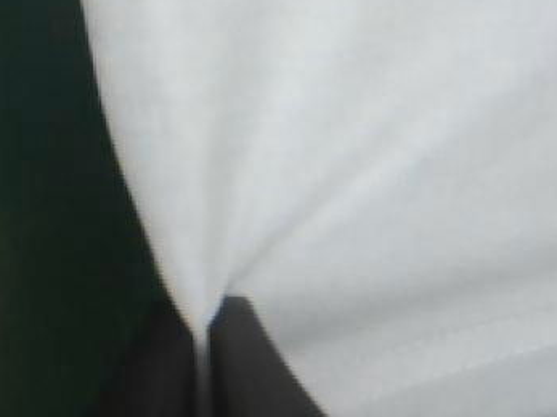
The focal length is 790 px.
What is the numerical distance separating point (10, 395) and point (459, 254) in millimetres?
121

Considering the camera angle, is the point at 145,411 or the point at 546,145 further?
the point at 546,145

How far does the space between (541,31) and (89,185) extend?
0.402 ft

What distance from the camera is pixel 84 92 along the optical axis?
0.659 feet

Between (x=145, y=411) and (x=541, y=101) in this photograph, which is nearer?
(x=145, y=411)

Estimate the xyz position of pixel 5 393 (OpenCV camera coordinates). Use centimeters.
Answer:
(-7.1, 4.9, 20.7)

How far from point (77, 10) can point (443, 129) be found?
0.319 feet

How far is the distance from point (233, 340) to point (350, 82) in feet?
0.362

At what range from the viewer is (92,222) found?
8.07 inches

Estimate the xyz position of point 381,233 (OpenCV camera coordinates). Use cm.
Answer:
(2.5, 0.6, 19.7)

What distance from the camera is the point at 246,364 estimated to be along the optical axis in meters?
0.096

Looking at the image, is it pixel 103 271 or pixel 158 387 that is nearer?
pixel 158 387

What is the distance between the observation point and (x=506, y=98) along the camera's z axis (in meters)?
0.206

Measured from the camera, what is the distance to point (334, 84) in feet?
0.644

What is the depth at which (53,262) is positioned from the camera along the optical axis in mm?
205

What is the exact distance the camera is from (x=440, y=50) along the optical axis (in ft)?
0.667

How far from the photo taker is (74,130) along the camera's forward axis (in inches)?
8.02

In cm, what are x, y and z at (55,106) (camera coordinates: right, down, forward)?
(-5.8, -2.7, 20.2)

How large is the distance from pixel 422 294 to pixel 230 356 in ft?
0.368

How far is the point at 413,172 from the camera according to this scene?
0.199 meters

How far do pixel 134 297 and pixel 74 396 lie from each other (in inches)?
1.18
